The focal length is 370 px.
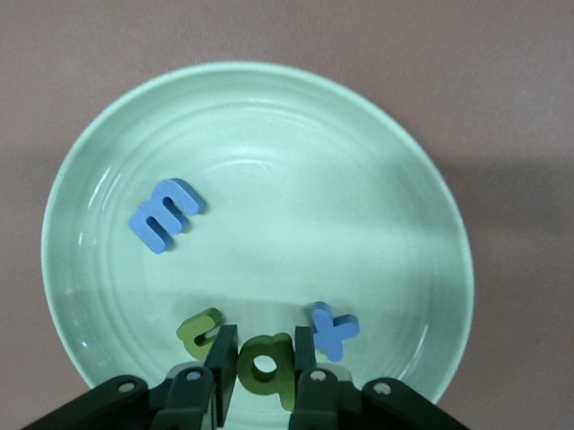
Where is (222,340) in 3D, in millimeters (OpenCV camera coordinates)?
(-25, 49, 146)

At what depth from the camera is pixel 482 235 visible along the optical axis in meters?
0.174

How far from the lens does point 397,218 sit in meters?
0.171

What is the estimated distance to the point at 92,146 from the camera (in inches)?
6.63

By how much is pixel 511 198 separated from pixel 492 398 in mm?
105

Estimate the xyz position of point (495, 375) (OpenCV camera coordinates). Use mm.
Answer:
(106, 82, 187)

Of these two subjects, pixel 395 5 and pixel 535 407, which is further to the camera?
pixel 535 407

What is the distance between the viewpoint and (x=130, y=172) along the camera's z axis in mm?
186

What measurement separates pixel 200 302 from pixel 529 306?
16.4cm

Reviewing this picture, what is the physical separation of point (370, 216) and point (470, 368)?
0.096m

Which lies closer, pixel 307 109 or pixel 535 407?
pixel 307 109

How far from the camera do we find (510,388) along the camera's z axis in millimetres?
187

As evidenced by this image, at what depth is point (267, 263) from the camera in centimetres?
18.7

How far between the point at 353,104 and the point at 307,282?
8.9 cm

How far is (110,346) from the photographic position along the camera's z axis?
203mm

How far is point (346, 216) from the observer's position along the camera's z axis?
0.176 m

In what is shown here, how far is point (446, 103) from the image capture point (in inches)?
6.50

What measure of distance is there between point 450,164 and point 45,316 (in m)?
0.239

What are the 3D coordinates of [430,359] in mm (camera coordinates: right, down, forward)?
(65, 65, 167)

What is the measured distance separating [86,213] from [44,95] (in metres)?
0.065
